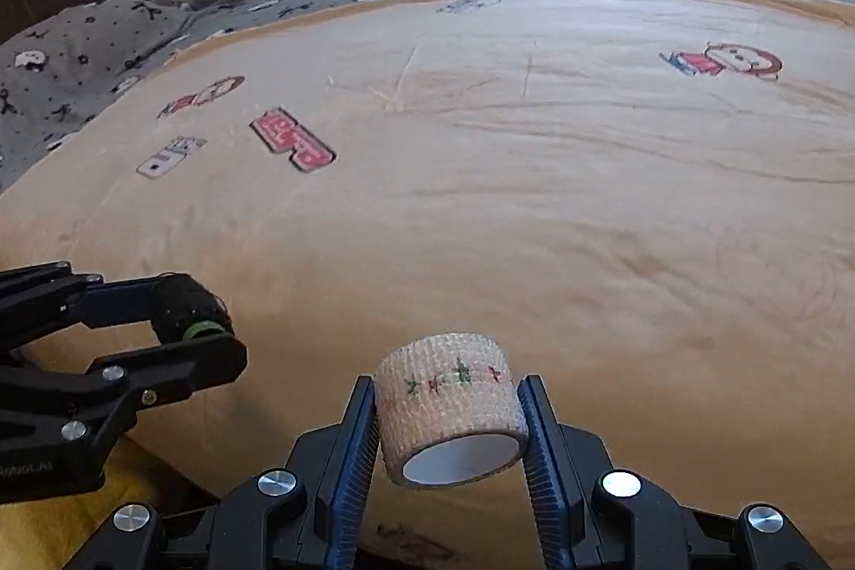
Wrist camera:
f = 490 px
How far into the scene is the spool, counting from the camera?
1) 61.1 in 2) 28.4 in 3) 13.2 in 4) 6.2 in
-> 4) 6.2 in
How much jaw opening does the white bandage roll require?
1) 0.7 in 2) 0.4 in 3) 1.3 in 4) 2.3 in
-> 3) 1.3 in
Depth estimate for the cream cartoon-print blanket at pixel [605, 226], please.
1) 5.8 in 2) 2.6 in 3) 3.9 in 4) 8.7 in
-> 4) 8.7 in
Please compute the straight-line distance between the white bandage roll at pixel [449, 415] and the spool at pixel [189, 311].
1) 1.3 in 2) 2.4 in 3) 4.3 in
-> 3) 4.3 in
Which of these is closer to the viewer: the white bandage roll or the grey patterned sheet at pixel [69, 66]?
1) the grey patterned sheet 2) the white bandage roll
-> 2) the white bandage roll
